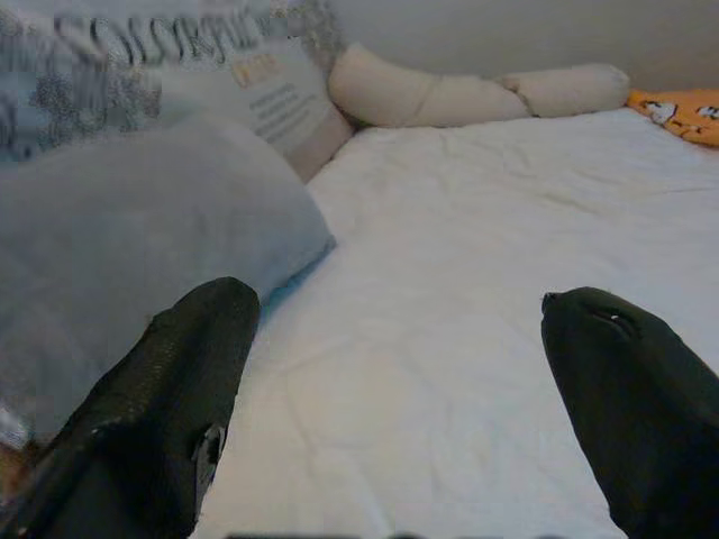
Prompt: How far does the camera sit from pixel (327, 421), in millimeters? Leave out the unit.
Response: 365

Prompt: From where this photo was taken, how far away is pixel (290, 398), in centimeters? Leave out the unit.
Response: 39.0

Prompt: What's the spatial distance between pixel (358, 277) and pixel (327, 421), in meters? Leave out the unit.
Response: 0.220

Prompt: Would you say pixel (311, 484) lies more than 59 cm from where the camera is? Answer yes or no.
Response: No.

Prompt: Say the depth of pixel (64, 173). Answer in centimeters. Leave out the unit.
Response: 38.2

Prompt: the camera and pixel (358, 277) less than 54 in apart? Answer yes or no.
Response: Yes.

